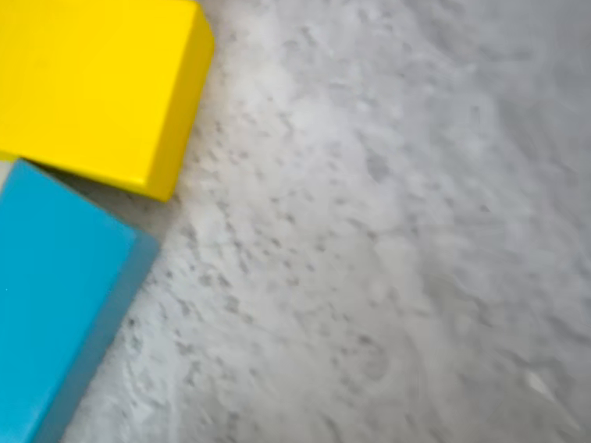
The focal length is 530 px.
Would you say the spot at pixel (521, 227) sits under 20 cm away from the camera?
yep

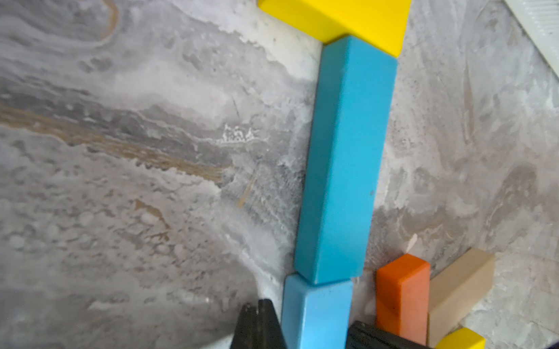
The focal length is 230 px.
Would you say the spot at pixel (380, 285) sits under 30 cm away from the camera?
yep

